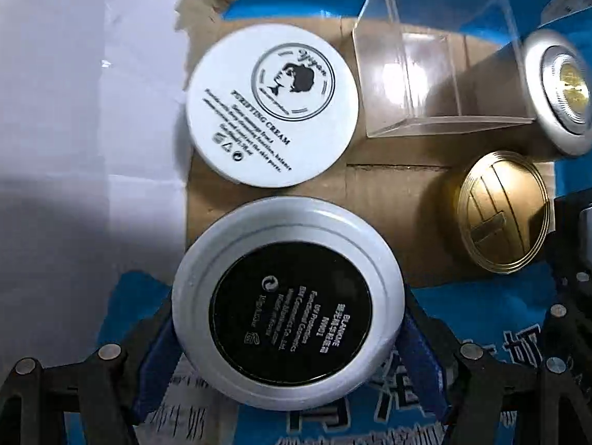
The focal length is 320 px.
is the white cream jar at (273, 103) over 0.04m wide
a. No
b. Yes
b.
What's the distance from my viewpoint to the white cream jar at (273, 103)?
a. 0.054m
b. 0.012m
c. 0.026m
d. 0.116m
d.
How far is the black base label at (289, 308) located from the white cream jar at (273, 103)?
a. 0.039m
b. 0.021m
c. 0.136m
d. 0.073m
d.
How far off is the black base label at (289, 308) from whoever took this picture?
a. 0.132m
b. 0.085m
b.
